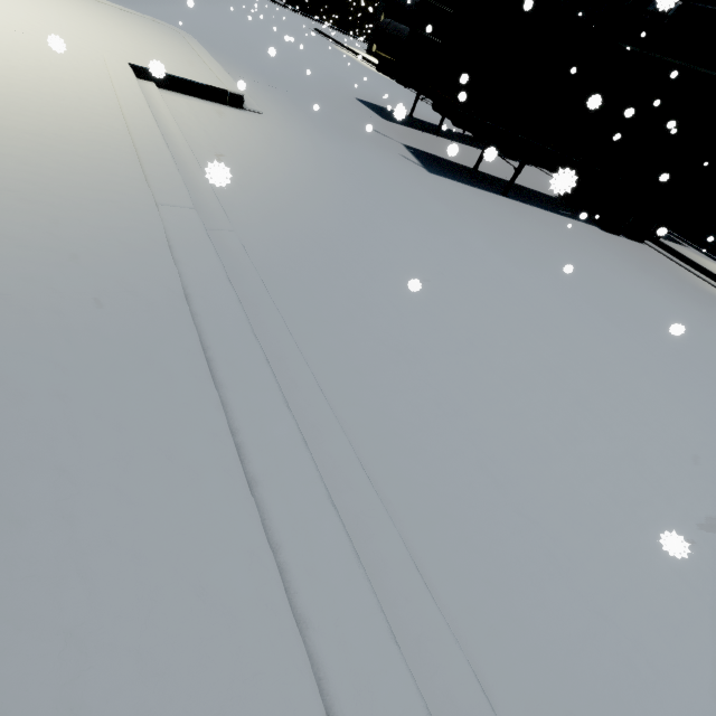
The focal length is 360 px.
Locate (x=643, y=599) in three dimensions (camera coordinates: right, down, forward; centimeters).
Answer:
(195, 165, 244)

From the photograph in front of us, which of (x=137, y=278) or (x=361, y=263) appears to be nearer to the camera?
(x=137, y=278)

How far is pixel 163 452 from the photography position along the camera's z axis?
178 cm

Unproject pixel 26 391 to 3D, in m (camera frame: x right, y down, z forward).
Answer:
(-1.62, 0.16, 1.75)

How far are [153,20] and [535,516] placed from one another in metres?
13.6

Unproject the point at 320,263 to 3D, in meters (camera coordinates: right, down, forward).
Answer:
(-0.43, -1.08, 4.09)

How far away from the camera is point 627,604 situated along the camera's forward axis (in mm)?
2363

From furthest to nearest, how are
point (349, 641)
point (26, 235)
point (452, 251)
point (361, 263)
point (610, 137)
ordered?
point (610, 137) → point (452, 251) → point (361, 263) → point (26, 235) → point (349, 641)

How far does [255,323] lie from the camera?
2938mm

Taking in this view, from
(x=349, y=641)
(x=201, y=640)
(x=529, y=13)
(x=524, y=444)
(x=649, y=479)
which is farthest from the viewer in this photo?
(x=529, y=13)

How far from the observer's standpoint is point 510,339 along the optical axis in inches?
171

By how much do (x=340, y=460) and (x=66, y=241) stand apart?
249 centimetres

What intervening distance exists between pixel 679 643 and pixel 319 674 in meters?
2.46

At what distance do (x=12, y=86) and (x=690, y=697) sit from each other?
7878 millimetres

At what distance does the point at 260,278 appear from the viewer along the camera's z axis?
11.1ft

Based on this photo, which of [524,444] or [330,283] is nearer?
[524,444]

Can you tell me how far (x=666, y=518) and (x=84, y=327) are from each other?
4.63 m

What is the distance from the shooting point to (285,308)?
10.9 ft

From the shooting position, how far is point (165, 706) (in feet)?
3.95

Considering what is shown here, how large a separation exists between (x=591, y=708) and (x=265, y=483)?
6.78 ft

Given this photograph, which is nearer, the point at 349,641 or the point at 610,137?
the point at 349,641

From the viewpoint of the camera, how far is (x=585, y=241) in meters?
9.63

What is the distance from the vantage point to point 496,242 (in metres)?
6.87
